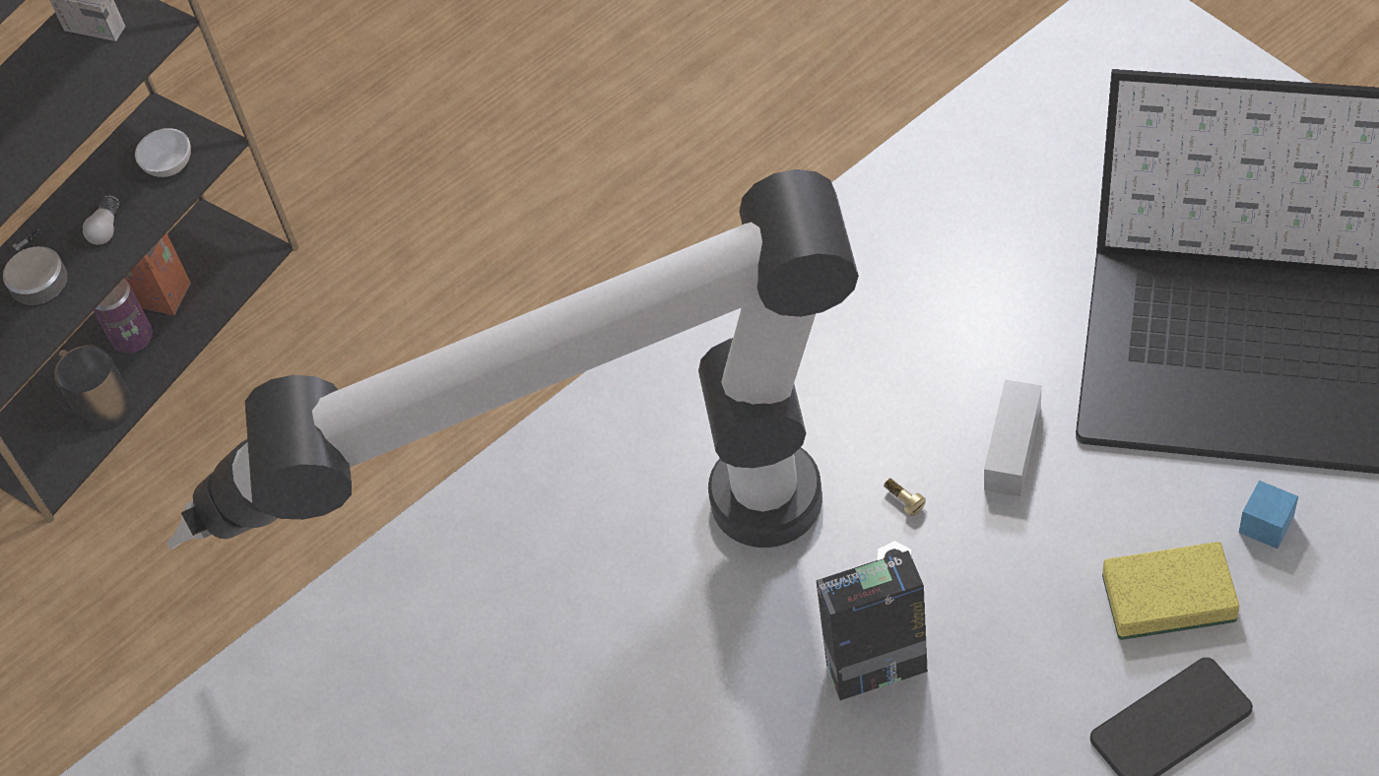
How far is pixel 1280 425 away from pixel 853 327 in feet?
1.458

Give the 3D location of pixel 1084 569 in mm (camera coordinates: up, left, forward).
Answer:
(-175, -381, 2189)

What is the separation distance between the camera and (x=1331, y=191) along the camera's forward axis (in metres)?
2.279

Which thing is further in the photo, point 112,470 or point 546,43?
point 546,43

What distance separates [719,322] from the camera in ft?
7.867

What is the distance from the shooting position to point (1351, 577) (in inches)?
84.78

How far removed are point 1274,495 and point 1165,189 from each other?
34.9 cm

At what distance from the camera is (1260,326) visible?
2.308m

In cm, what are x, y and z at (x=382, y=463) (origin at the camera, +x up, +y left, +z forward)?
(-11.1, 45.3, 335.4)

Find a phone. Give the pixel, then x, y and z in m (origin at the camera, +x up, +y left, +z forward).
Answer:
(1171, 721), at (-0.306, -0.442, 2.083)

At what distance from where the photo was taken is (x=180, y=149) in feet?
11.066

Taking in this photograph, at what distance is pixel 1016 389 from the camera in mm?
2264

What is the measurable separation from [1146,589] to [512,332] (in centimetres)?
66.3

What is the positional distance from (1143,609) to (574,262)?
62.01 inches

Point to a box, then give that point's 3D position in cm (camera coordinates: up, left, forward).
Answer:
(874, 624), at (-21.3, -16.6, 203.7)

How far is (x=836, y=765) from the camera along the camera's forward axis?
2.103 metres

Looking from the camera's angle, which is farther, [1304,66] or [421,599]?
[1304,66]

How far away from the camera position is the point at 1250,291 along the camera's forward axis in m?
2.332

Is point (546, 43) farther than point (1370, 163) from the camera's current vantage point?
Yes
